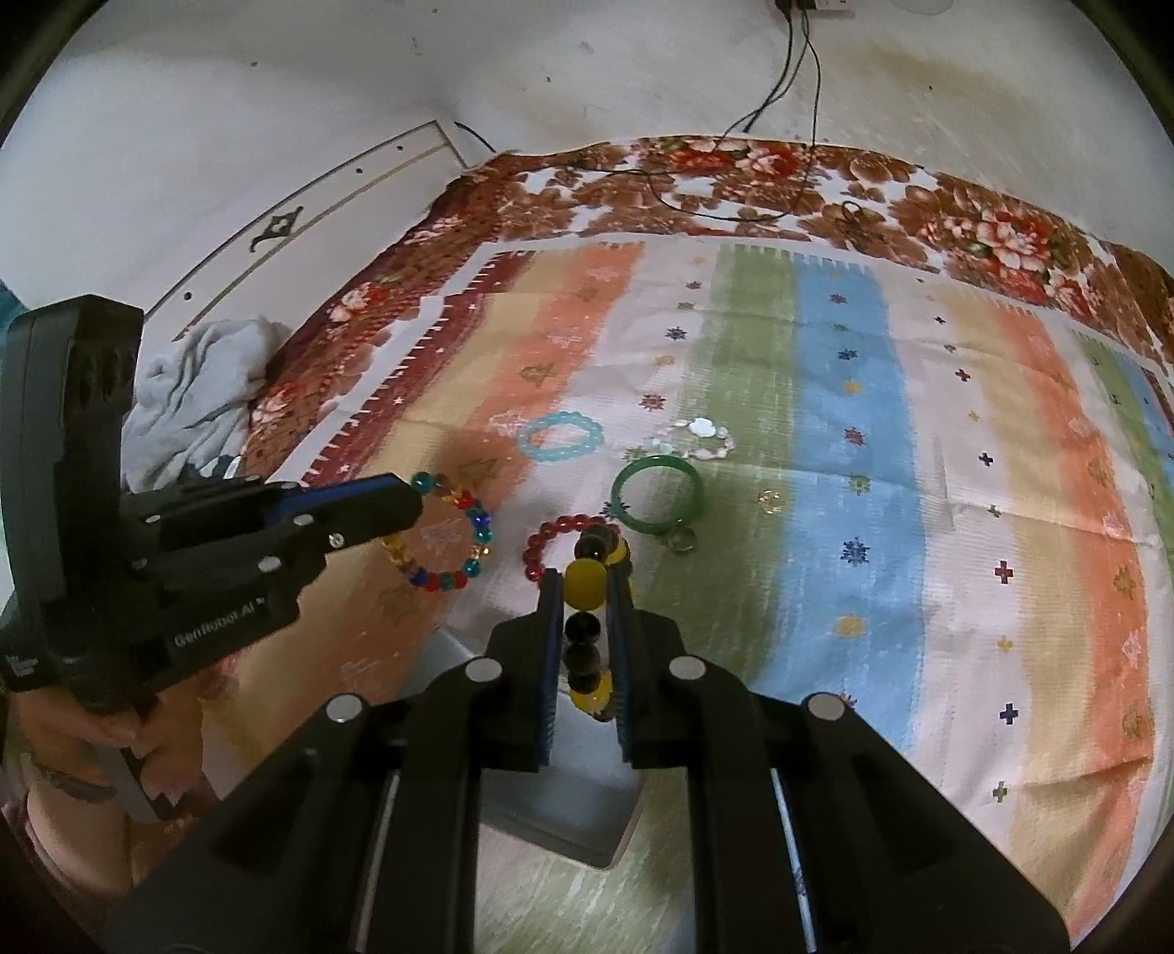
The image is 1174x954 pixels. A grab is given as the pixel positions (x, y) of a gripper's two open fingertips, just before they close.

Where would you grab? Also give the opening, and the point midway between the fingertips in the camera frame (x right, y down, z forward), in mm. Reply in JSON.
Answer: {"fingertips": [[454, 533], [507, 520]], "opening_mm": 45, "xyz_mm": [-84, 41, 349]}

